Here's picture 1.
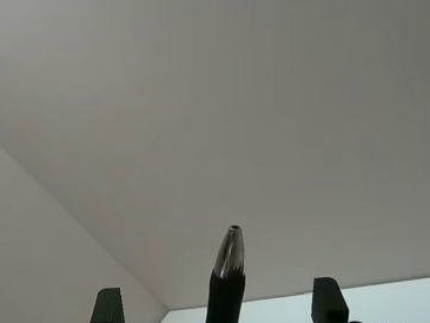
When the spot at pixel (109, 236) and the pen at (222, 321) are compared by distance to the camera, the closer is the pen at (222, 321).
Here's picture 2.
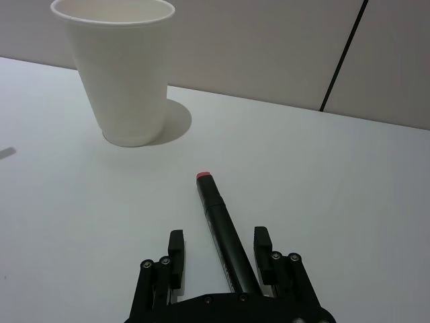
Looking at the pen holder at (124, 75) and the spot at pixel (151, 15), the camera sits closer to the pen holder at (124, 75).
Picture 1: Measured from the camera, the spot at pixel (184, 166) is 22.5 inches away.
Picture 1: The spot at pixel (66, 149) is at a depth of 28.0 inches.
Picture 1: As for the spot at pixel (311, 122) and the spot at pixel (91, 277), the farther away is the spot at pixel (91, 277).
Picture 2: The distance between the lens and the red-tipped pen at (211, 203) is 7.7 inches.
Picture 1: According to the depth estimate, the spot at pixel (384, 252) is 18.9 inches from the camera.
